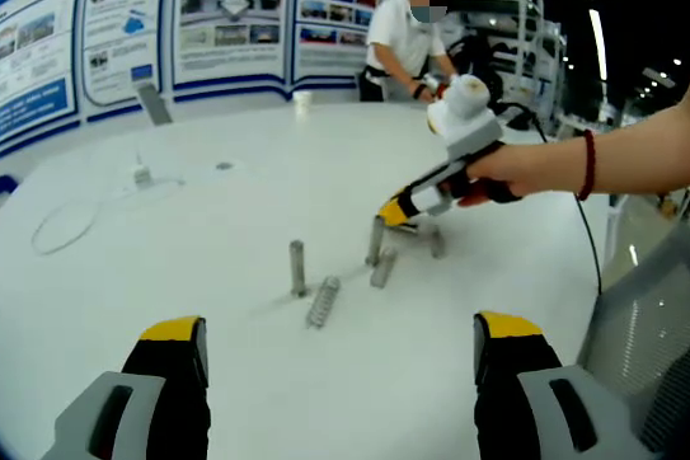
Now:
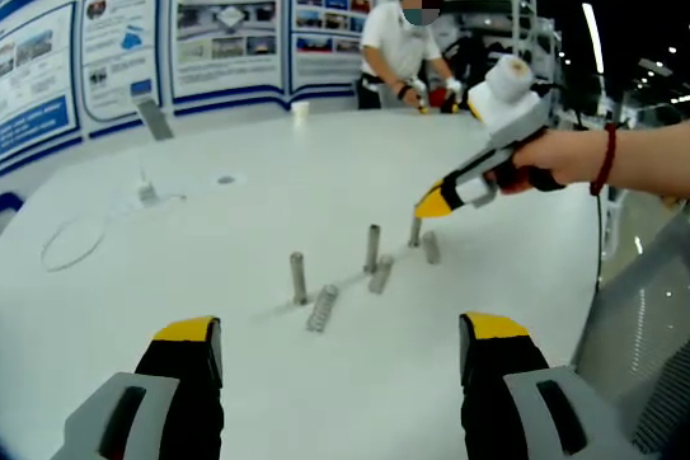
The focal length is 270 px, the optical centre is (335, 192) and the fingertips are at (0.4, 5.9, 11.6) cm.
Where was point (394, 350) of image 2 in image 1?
[397, 347]
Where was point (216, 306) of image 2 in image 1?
[211, 300]
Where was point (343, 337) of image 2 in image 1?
[345, 332]
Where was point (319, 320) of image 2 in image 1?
[319, 315]
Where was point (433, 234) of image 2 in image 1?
[438, 228]
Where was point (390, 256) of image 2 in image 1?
[394, 248]
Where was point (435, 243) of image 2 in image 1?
[439, 237]
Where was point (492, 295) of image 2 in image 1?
[498, 293]
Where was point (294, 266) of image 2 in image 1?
[293, 255]
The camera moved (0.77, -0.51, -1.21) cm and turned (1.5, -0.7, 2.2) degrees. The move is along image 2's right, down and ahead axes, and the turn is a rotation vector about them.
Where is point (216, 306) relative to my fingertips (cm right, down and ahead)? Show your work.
In image 1: (211, 300)
Lens distortion: too large to triangulate
Estimated depth ≈ 23.6 cm
Right of the camera ≈ -12.0 cm
Down from the camera ≈ 11.6 cm
From the fingertips = (right, down, depth) − fingertips = (-12.0, 11.6, 23.6) − (0.4, 5.9, 11.6) = (-12.4, 5.7, 12.0) cm
If I closed now, would that point be between the fingertips? no
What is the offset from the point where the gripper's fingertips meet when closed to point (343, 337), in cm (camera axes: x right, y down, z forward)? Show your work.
In image 1: (345, 332)
Lens distortion: large, but it has little effect on this depth
Corrected for the turn = (345, 332) rotated by (-1.5, 0.7, -2.2) degrees = (354, 341)
Shift in x = 354 − 343 = 11 px
Pixels from centre = 354 − 335 = 19 px
Depth = (focal length × move right − pixels from centre × move ahead) ÷ shift = (270 × 0.77 − 19 × (-1.21)) ÷ 11 = (207.9 − (-22.99)) ÷ 11 = 230.89 ÷ 11 = 21.0 cm
Right of the camera ≈ 0.7 cm
Down from the camera ≈ 12.6 cm
From the fingertips = (right, down, depth) − fingertips = (0.7, 12.6, 21.0) − (0.4, 5.9, 11.6) = (0.3, 6.7, 9.4) cm
If I closed now, would that point be between the fingertips? no
